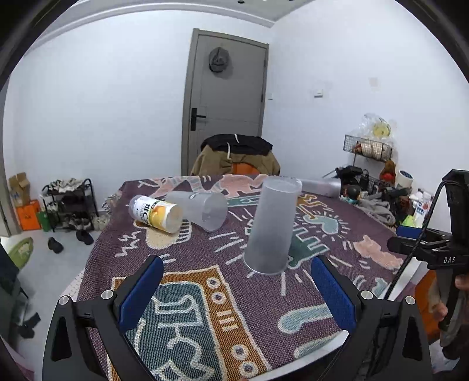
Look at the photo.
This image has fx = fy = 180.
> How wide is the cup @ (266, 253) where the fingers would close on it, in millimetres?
About 62 millimetres, judging by the image.
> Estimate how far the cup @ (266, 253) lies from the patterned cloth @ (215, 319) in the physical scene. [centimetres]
That's roughly 12.8 centimetres.
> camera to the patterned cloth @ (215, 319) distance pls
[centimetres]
Looks like 19.9 centimetres.
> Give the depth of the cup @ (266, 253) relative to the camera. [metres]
0.275 metres.
